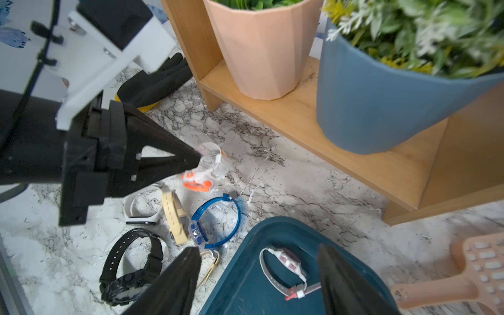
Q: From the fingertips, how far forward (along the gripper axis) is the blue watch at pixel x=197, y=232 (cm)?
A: 10.7 cm more.
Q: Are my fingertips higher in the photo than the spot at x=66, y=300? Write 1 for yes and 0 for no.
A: 1.
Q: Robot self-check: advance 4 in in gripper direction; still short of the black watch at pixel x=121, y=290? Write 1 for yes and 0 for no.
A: 0
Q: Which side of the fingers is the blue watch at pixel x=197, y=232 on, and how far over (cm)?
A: It comes to 7.7 cm to the left.
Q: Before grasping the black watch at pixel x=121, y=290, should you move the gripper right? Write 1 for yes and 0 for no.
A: 0
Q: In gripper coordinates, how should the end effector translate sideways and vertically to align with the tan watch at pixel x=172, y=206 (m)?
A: The in-plane displacement from the gripper axis to the tan watch at pixel x=172, y=206 amounts to 0.103 m to the left and 0.064 m down.
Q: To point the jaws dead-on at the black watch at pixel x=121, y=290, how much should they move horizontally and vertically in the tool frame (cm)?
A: It's 15.3 cm to the left and 13.2 cm down in the gripper's frame.
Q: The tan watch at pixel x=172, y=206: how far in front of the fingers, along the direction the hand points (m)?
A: Looks like 0.110 m.
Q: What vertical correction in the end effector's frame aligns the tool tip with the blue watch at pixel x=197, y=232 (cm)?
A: For the arm to point straight at the blue watch at pixel x=197, y=232, its up/down shift in the end effector's frame is 10.4 cm down.
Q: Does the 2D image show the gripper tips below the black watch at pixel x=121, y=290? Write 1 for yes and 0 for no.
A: 0.
